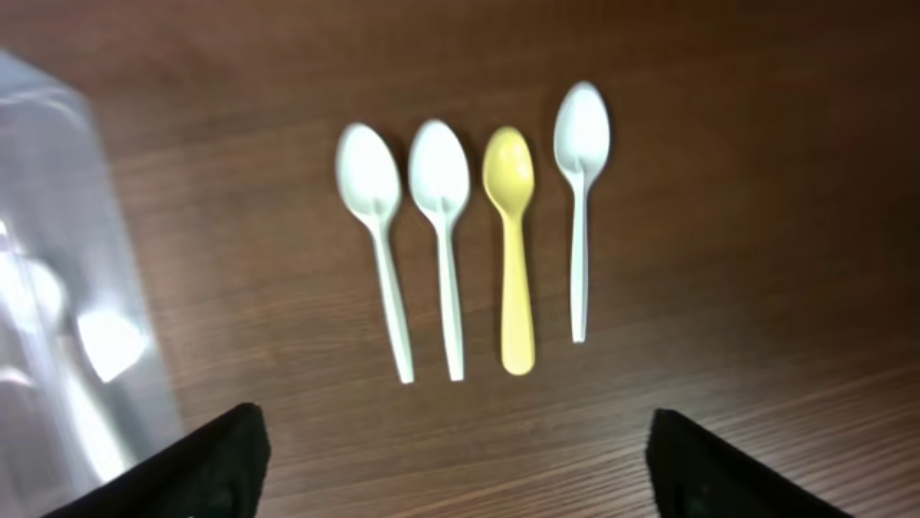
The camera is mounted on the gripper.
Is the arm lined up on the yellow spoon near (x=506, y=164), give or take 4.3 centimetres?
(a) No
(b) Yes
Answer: (b)
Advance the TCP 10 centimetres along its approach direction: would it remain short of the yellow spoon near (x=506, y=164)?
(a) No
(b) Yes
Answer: (b)
